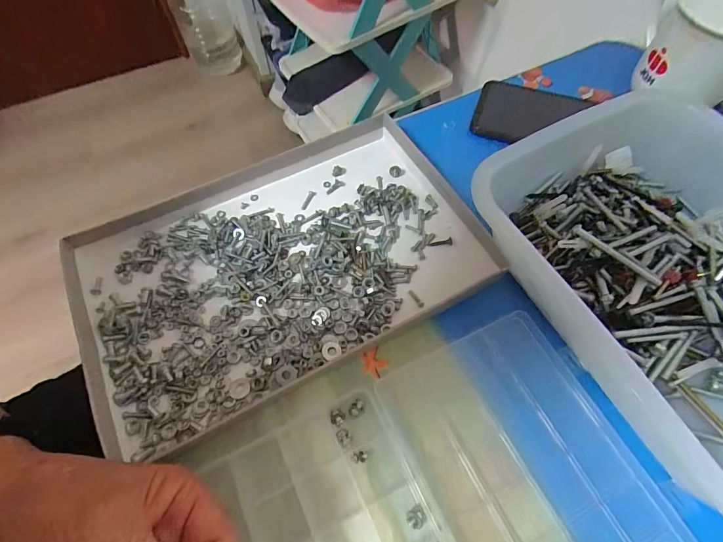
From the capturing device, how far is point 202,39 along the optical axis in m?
1.07

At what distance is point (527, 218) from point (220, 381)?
0.27 m

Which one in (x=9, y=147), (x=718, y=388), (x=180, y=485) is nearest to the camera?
(x=180, y=485)

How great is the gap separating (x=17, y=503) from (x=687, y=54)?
527 mm

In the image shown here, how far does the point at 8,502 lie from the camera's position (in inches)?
6.33

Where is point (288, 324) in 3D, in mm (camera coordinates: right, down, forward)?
(-55, 40, 287)

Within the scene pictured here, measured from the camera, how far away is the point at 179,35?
1.14 m

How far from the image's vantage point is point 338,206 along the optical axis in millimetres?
336

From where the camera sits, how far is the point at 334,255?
1.015 feet

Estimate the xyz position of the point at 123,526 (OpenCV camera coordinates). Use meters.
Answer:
(-0.100, 0.108, 0.160)

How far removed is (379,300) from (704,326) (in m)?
0.23

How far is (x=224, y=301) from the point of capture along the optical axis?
0.975 ft

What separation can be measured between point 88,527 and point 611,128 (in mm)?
416

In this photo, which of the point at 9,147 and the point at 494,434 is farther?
the point at 9,147

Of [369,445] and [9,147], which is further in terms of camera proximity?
[9,147]

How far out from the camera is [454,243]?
320 mm

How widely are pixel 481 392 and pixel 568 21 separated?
0.69 metres

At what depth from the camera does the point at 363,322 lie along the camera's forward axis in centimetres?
28.6

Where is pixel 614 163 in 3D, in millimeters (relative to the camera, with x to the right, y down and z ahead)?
(219, -93, 329)

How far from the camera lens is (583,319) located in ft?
0.81

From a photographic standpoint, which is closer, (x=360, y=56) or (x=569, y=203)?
(x=569, y=203)

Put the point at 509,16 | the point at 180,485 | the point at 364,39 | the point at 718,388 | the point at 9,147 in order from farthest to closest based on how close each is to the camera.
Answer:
the point at 9,147 → the point at 509,16 → the point at 364,39 → the point at 718,388 → the point at 180,485

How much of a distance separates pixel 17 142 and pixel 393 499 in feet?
4.78
